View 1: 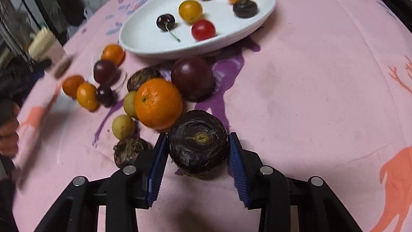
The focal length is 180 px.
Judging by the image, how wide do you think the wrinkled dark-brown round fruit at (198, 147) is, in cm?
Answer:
4.1
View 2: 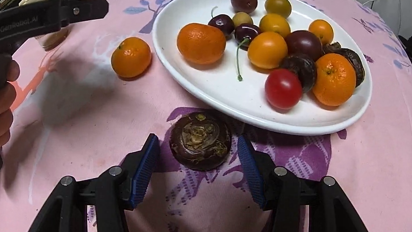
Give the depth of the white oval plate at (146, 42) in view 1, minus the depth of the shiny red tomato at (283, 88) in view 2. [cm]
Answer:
14.3
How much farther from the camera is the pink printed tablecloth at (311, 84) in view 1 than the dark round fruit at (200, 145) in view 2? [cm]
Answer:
3.6
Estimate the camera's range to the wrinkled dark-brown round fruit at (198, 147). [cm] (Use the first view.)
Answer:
10.5
